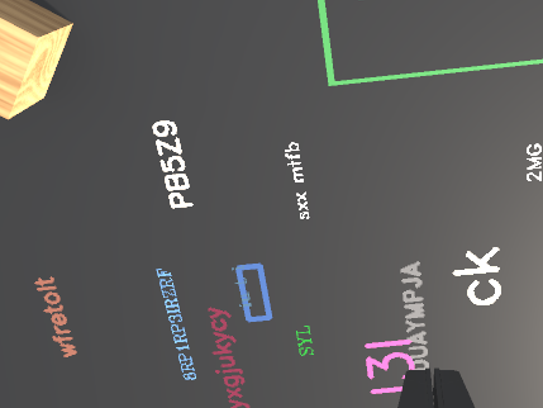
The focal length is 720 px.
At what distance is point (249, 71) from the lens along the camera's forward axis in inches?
6.83

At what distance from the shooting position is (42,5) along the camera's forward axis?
173mm

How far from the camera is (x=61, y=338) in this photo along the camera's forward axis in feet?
0.680

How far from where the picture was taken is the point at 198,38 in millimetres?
172

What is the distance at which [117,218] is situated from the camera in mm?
192

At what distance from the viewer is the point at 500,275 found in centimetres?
18.6

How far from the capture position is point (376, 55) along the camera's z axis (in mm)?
168
